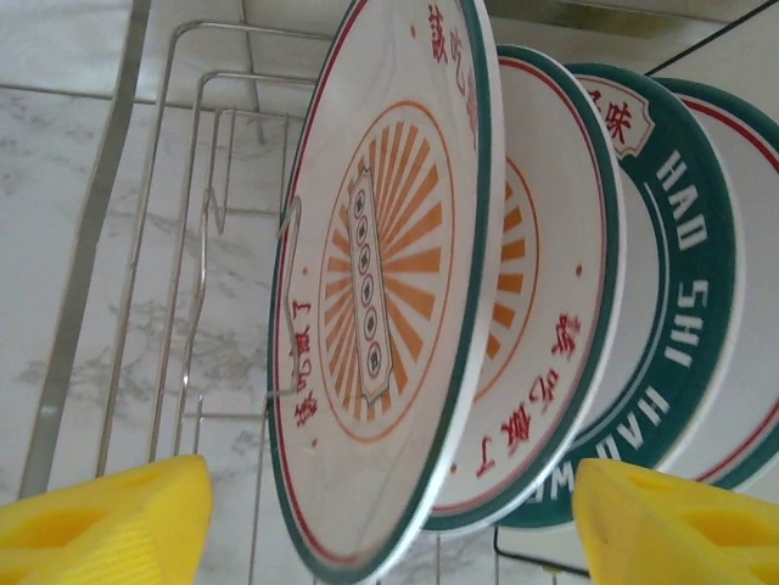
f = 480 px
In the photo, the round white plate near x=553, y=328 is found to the right of the gripper.
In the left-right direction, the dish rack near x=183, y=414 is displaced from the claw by 113 millimeters to the left.
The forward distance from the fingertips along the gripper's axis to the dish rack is 135 millimeters.
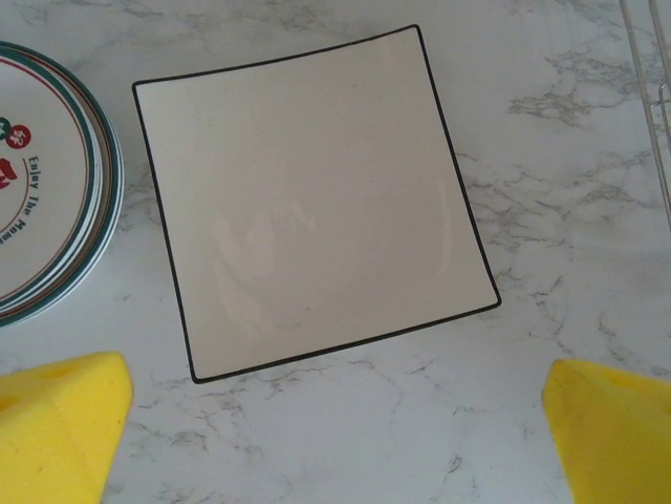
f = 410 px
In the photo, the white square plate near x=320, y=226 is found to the left of the gripper.
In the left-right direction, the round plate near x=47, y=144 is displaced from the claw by 196 millimeters to the left.
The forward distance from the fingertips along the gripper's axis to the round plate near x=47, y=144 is 199 millimeters.
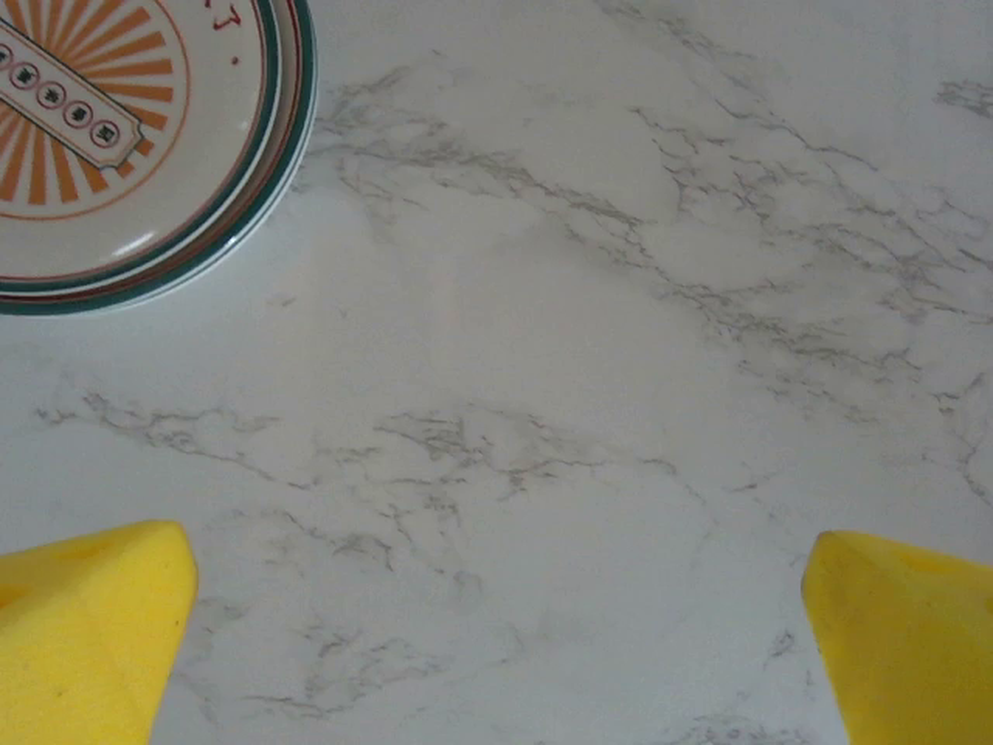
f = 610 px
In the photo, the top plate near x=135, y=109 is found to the left of the gripper.
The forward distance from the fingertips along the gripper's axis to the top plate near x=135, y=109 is 191 millimeters.
